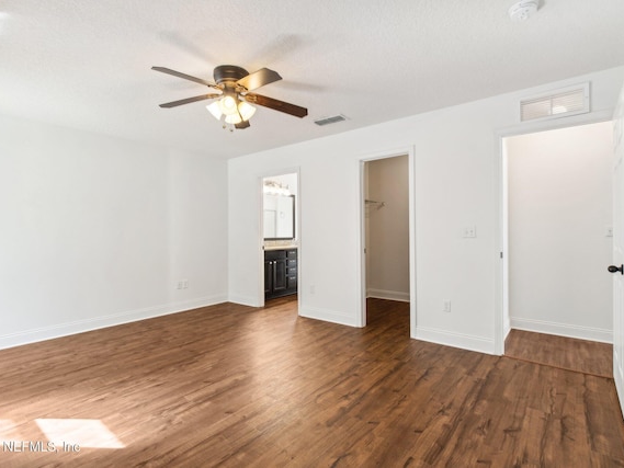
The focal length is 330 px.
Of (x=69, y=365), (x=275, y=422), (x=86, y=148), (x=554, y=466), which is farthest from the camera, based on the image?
(x=86, y=148)

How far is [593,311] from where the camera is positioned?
3.54 metres

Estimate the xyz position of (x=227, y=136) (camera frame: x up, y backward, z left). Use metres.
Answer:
(1.29, -4.36, 1.11)

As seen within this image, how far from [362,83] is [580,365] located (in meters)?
3.09

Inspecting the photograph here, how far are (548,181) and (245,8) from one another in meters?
3.68

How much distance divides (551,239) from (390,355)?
7.67 feet

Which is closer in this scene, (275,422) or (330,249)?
(275,422)

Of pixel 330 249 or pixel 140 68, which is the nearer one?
pixel 140 68

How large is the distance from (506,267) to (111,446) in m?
3.86

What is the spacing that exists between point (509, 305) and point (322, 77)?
3403 millimetres

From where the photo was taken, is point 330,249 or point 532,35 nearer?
point 532,35

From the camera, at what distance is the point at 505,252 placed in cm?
367

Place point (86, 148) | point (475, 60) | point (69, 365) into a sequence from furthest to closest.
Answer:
1. point (86, 148)
2. point (69, 365)
3. point (475, 60)

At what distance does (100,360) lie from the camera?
124 inches

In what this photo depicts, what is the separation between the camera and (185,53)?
2.29m

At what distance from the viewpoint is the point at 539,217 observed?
384cm

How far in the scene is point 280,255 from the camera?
6.02 metres

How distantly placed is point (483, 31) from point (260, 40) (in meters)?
1.41

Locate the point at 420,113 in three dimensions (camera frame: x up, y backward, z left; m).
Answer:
(1.30, -3.58, -1.17)

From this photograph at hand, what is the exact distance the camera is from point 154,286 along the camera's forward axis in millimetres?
4762

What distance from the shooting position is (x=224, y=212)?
18.8ft

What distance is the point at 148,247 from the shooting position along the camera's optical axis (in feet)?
15.5

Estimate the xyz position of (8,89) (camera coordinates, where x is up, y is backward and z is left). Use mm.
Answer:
(1266, -2881, 2657)
